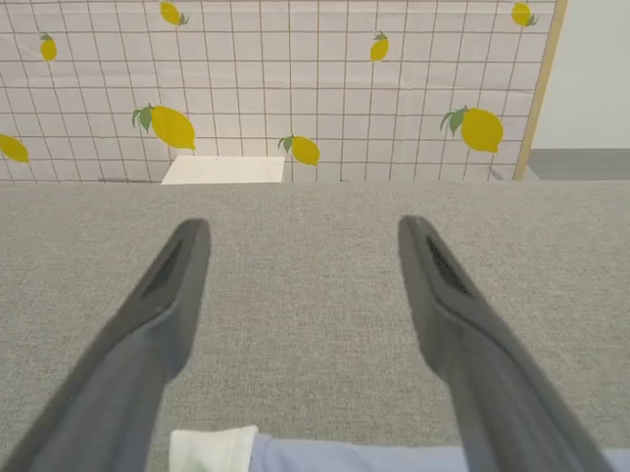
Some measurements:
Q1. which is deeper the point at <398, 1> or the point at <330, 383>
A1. The point at <398, 1>

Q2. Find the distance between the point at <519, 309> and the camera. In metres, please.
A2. About 0.285 m

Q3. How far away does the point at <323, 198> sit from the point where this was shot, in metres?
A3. About 0.386 m

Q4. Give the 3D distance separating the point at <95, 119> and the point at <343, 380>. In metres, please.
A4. About 0.776 m

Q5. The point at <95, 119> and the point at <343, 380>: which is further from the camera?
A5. The point at <95, 119>

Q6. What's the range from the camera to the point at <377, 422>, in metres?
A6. About 0.227 m

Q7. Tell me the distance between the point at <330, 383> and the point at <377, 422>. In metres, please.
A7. About 0.029 m

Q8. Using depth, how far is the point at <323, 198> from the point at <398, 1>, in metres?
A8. About 0.489 m

